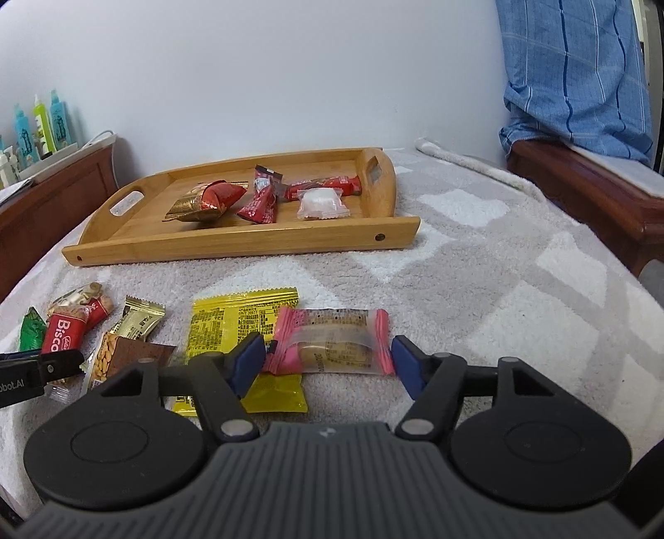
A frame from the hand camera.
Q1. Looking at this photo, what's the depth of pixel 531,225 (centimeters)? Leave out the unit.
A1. 27.6

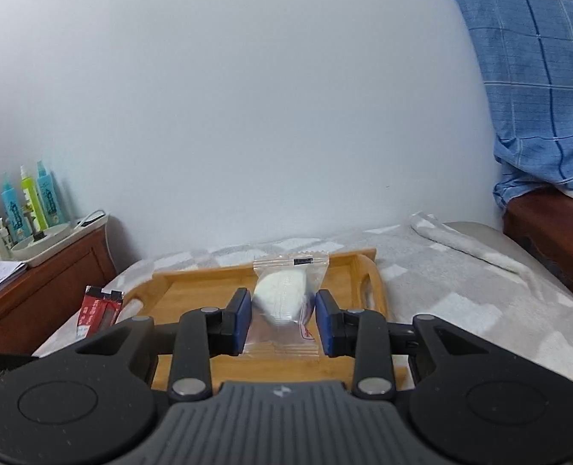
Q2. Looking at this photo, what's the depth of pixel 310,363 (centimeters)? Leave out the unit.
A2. 28.7

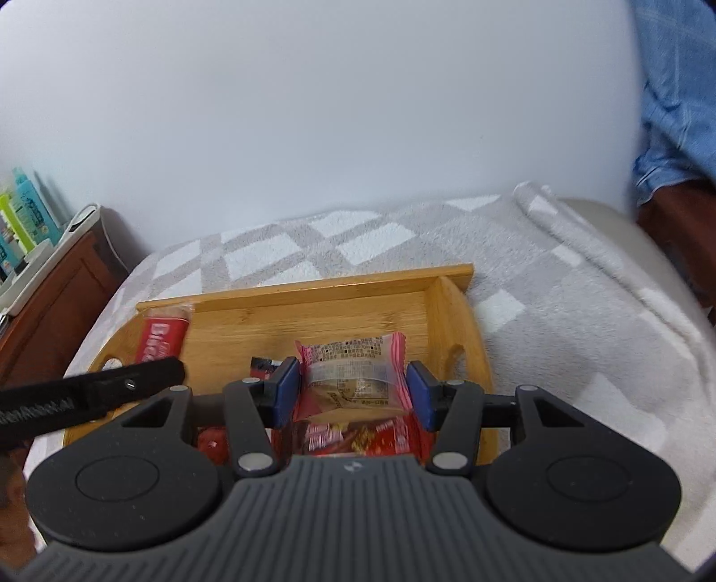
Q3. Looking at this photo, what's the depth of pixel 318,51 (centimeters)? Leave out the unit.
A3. 34.4

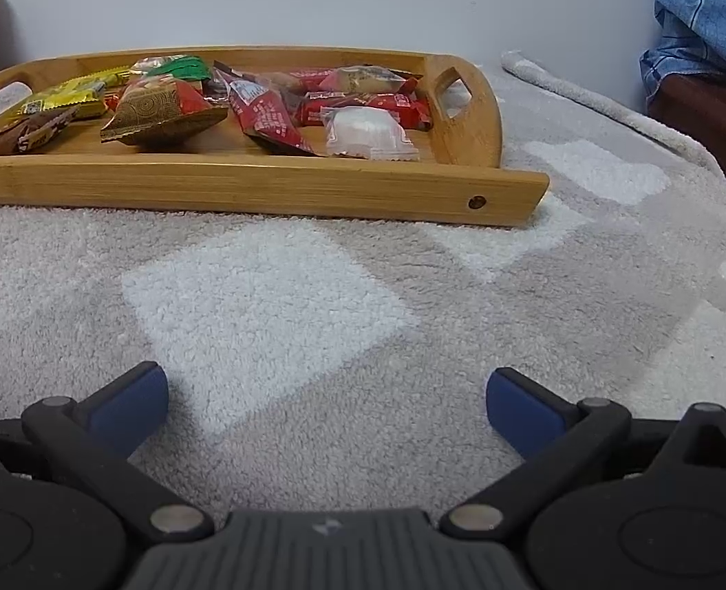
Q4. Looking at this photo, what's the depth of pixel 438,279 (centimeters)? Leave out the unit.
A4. 19.9

